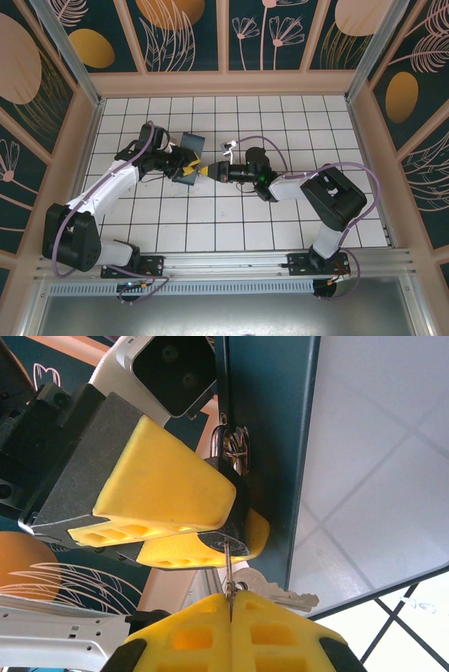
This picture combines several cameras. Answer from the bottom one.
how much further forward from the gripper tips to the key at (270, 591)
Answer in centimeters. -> The fingertips would draw even with the key at (270, 591) after a forward move of 0.8cm.
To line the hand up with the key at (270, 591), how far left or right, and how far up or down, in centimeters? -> Lining up the fingers on the key at (270, 591) means moving them 1.5cm to the right and 0.0cm up.
